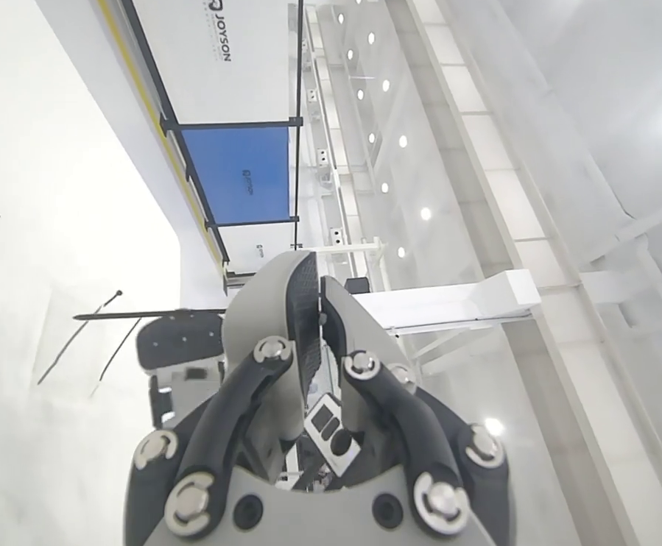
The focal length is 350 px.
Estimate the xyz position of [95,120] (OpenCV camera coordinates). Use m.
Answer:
(-0.280, -0.182, 0.382)

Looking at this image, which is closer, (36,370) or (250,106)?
(36,370)

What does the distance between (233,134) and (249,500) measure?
230.7cm

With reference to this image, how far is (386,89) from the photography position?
4.80 metres

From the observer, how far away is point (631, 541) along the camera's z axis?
1.93 metres

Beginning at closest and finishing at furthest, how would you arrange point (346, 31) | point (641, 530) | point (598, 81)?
point (641, 530)
point (598, 81)
point (346, 31)

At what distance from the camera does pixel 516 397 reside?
2991 millimetres

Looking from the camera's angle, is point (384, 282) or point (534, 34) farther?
point (384, 282)

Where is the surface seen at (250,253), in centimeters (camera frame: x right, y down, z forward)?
(-68.4, -16.3, 279.8)

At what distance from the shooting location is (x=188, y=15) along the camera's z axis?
1680 mm

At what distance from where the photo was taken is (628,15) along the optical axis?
2058 millimetres

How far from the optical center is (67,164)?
1.059 feet

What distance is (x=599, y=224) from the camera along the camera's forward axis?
2.48 m

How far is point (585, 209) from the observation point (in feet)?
8.43

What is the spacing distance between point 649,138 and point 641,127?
0.317 ft

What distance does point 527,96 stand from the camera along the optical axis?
9.660 feet

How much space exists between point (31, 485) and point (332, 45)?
23.515ft

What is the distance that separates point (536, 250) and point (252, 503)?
3135 mm

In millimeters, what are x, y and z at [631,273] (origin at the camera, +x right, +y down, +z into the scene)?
(2056, -1, 2321)

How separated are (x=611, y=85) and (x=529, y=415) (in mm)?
2540

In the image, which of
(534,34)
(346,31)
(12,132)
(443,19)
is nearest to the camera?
(12,132)

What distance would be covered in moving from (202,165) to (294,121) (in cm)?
68.2

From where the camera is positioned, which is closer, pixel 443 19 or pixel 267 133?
pixel 267 133
